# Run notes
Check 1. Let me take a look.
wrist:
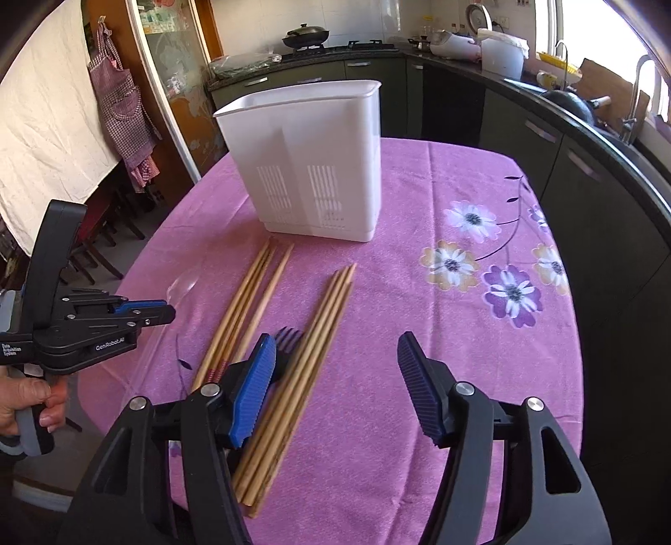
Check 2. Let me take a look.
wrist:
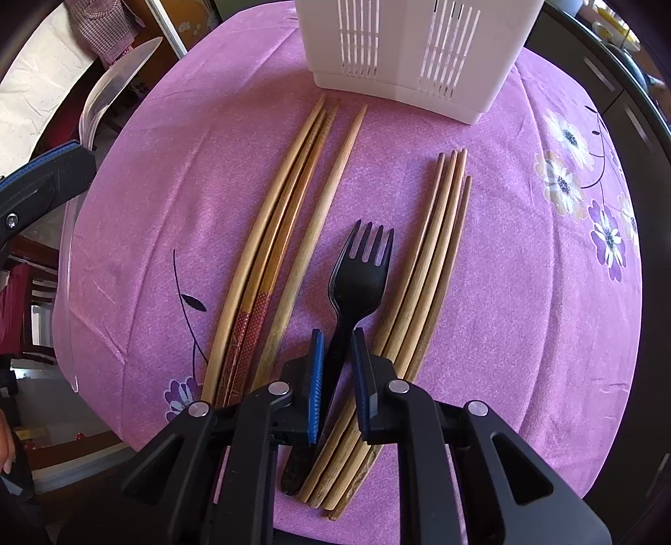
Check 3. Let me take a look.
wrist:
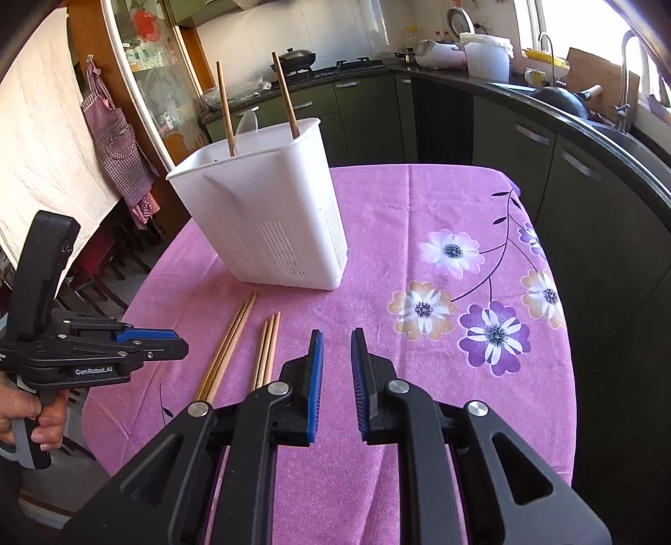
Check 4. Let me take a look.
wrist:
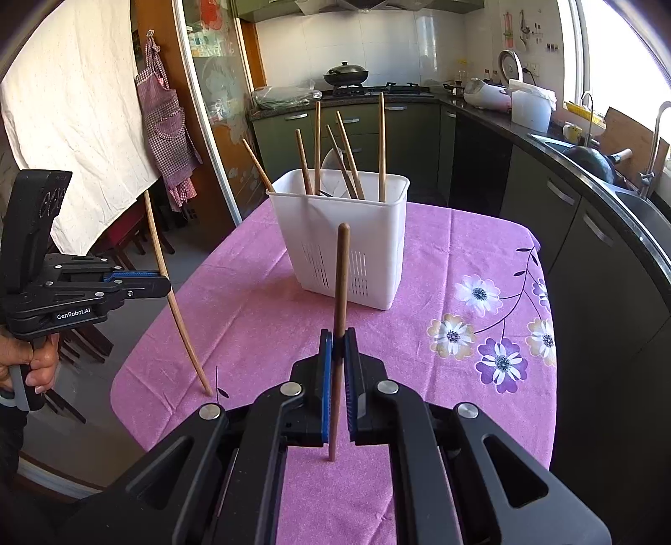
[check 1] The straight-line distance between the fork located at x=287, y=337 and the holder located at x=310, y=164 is 17.6 cm.
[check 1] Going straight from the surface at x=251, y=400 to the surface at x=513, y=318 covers 26.9 cm.
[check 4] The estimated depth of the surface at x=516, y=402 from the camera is 20.6 cm.
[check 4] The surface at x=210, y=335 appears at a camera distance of 33.0 cm.
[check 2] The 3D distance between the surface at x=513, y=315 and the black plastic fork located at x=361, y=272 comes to 11.4 cm.
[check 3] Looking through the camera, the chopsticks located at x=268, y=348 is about 23.5 cm away.
